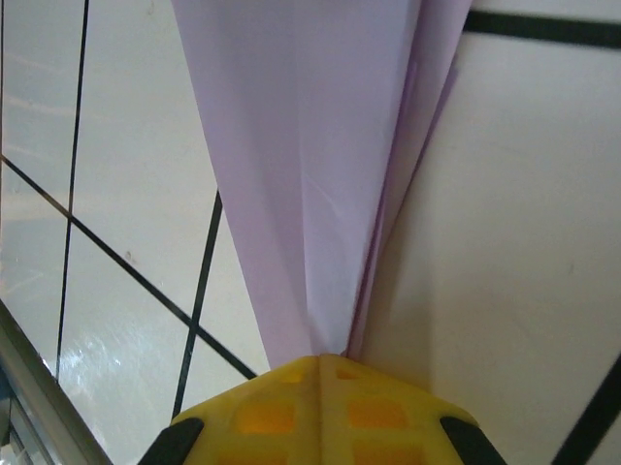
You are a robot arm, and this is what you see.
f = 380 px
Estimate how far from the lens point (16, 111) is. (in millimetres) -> 211 mm.
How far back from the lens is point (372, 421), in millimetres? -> 72 mm.
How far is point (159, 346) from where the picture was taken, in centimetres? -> 14 cm.
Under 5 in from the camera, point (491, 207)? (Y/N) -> Y.
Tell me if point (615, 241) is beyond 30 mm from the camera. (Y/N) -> Y.
